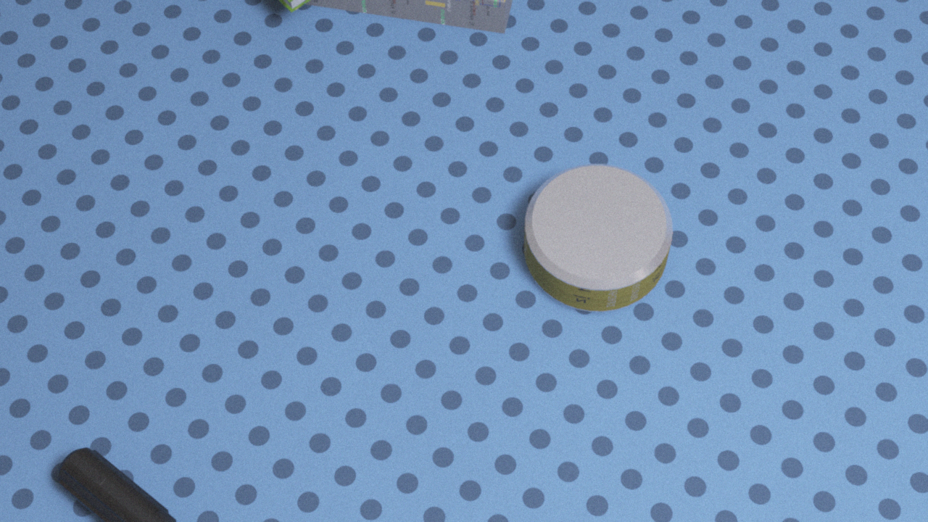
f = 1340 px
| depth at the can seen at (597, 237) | 76.1 centimetres |
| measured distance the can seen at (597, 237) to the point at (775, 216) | 12.2 centimetres |
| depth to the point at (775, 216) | 80.7 centimetres |
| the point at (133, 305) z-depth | 78.5 centimetres |
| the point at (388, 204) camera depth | 81.7 centimetres |
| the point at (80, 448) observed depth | 72.0 centimetres |
